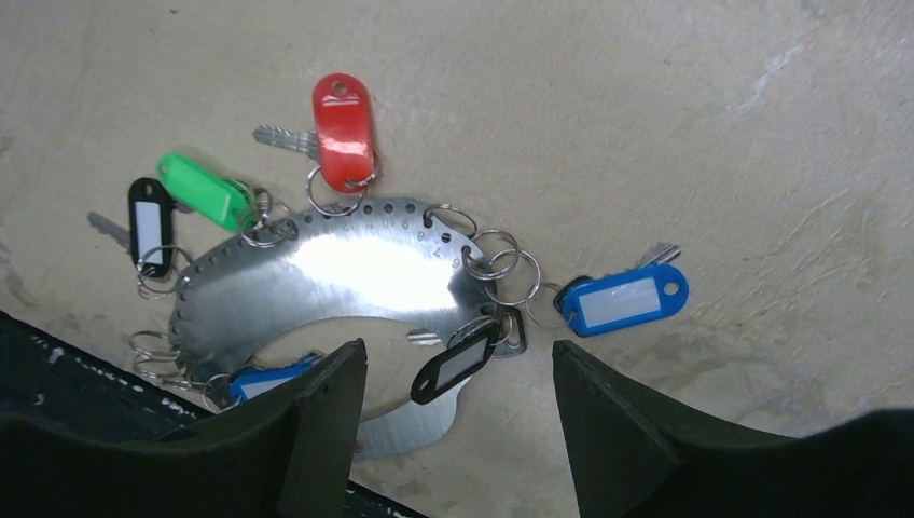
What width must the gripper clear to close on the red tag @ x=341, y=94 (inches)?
The estimated width of the red tag @ x=341, y=94 is 0.9 inches.
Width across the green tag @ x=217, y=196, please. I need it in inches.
For the green tag @ x=217, y=196, the width is 0.7 inches.
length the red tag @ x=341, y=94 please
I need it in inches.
The span of the red tag @ x=341, y=94 along its longest direction is 1.9 inches.
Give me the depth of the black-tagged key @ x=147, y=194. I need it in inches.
The black-tagged key @ x=147, y=194 appears at a camera distance of 8.8 inches.
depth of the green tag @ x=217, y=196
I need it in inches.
The range from the camera to the green tag @ x=217, y=196 is 8.2 inches.
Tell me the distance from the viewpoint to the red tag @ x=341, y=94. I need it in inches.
From the lens, the red tag @ x=341, y=94 is about 7.6 inches away.
